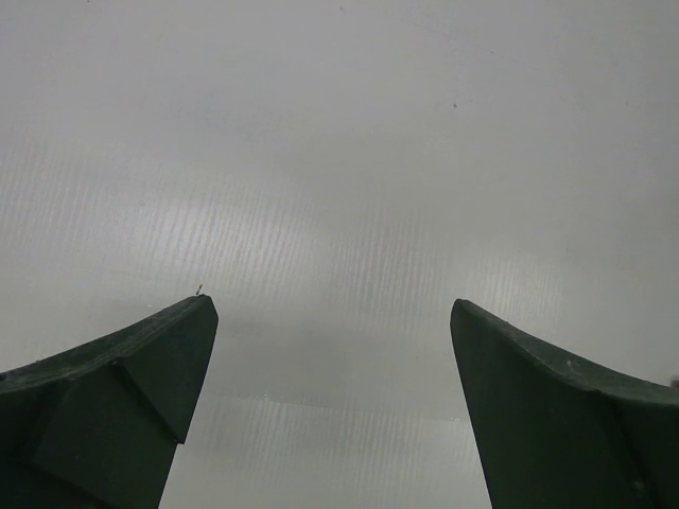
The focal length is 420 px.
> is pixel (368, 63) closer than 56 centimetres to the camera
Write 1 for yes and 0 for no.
1
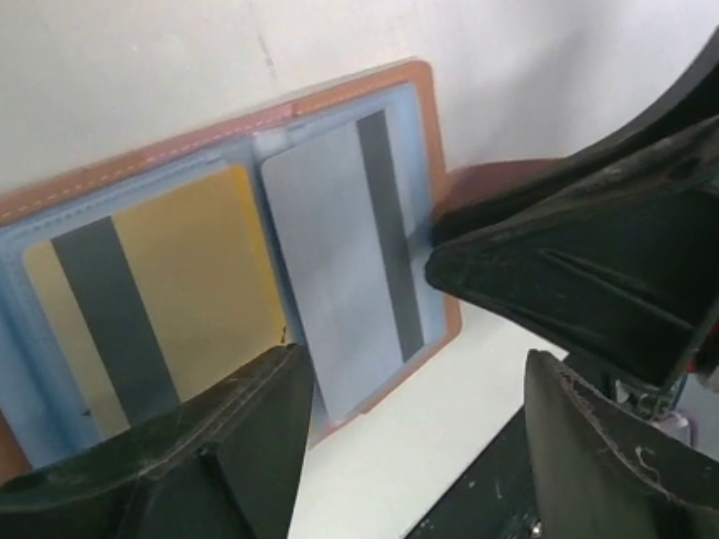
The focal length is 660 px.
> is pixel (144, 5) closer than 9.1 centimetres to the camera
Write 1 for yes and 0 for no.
0
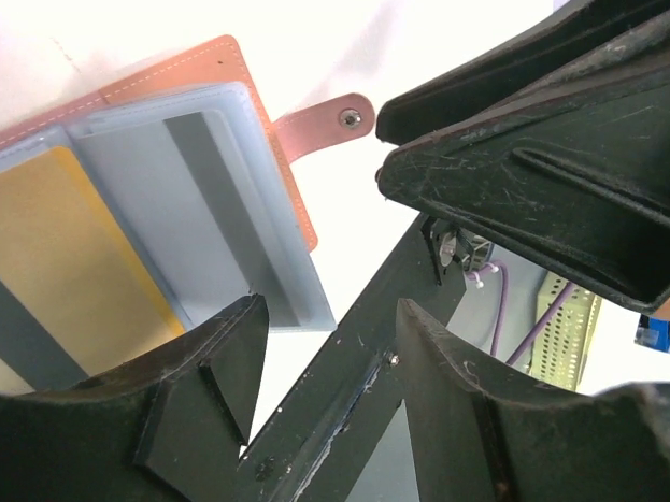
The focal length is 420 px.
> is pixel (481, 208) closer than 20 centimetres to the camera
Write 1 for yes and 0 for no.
1
